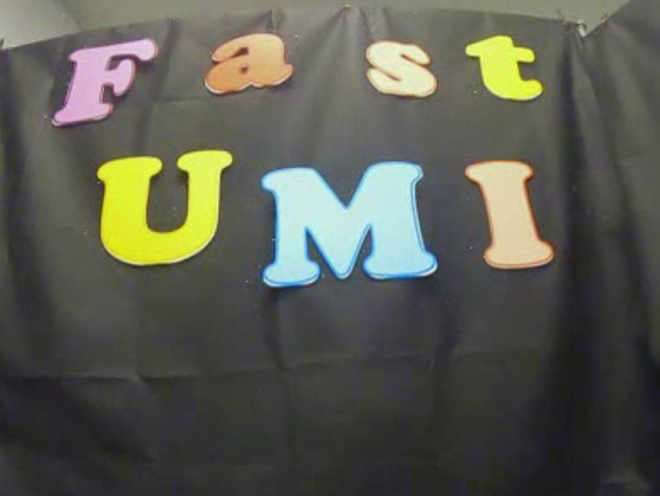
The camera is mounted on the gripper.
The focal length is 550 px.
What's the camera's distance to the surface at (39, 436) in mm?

About 989 millimeters.

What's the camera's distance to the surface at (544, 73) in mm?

About 1442 millimeters.

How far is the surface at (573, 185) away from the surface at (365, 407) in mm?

About 806 millimeters.

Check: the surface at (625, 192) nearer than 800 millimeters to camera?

No.

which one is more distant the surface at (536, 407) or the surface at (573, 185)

The surface at (573, 185).

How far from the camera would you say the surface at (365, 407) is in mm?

About 1059 millimeters.

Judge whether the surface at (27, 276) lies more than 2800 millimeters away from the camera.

No.

